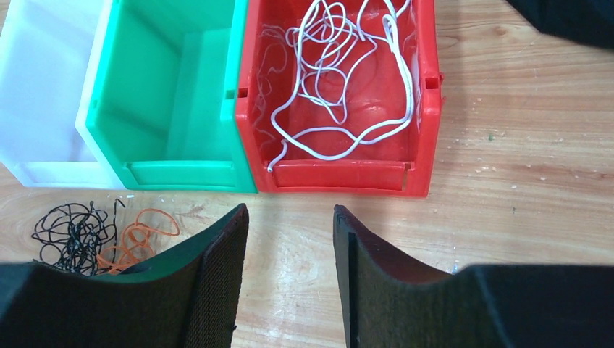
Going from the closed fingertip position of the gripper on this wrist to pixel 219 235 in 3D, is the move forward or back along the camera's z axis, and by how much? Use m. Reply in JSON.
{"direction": "back", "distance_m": 0.048}

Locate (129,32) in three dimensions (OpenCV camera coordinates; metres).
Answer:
(-0.143, -0.114, 0.252)

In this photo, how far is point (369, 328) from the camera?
7.1 cm

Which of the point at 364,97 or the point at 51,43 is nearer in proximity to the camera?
the point at 364,97

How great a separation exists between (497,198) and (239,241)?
18.9cm

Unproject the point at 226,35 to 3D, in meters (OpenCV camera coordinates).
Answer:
(-0.077, -0.135, 0.308)

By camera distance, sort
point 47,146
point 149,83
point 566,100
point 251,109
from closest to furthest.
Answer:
point 251,109
point 566,100
point 149,83
point 47,146

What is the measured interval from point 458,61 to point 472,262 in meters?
0.154

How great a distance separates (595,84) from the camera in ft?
0.718

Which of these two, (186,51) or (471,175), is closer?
(471,175)

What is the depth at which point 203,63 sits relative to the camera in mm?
308

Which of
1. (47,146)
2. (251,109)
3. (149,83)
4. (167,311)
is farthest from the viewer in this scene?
(47,146)

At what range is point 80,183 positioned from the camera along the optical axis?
27.5 centimetres

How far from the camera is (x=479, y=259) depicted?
21.4cm

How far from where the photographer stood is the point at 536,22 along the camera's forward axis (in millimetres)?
232

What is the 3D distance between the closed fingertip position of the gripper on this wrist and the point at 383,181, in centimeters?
8.2

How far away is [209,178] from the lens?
23.7cm

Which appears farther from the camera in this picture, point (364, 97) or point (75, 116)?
point (75, 116)

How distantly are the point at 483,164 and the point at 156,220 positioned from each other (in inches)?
10.97

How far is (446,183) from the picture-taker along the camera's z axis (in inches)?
9.05

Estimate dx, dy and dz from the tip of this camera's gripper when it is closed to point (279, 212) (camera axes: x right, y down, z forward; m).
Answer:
(-0.014, 0.013, 0.109)

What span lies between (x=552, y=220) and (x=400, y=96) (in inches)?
5.38

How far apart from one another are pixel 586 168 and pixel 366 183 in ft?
0.493

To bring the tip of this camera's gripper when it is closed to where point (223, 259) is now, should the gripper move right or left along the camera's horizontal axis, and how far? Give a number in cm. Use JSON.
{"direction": "left", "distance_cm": 2.0}

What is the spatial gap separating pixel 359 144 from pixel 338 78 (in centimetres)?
6.1

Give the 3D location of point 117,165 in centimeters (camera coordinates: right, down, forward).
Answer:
(-14.9, -0.5, 24.7)

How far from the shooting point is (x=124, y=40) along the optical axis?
0.247 m
